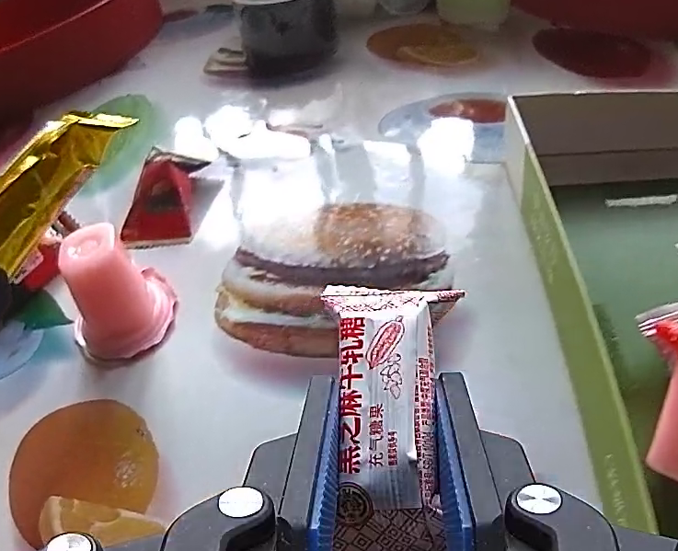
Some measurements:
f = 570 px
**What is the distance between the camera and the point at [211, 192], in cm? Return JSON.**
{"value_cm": 27.6}

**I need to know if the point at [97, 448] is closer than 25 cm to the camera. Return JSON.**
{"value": true}

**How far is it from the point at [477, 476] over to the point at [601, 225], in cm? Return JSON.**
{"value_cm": 17.4}

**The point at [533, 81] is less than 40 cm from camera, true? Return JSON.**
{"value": true}

